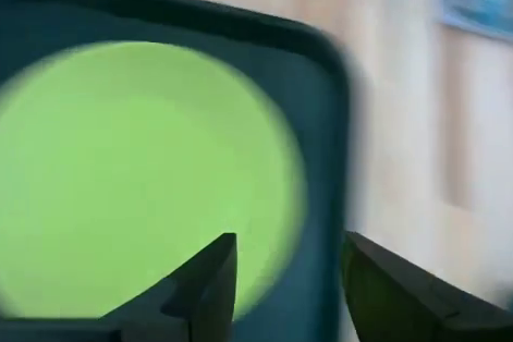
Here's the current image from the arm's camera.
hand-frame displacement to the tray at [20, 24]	left by 0.222m, up by 0.084m and forward by 0.249m
